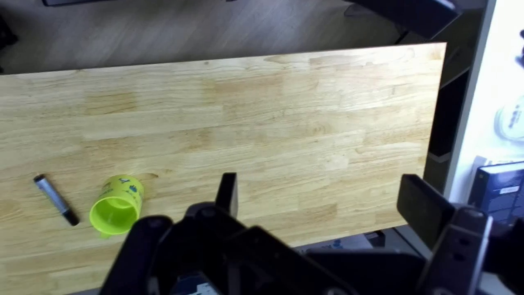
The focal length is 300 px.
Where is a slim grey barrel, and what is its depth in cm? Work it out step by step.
Pixel: (53, 196)
Edges: (37, 176), (76, 224)
Apparent size = sqrt((76 - 37)^2 + (224 - 176)^2) = 62 px
Physical size: about 13.0 cm
Distance from the camera = focal length * physical size / apparent size = 300 * 13.0 / 62 = 62.9 cm
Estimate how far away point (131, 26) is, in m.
1.227
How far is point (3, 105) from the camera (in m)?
0.543
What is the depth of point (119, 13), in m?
1.199
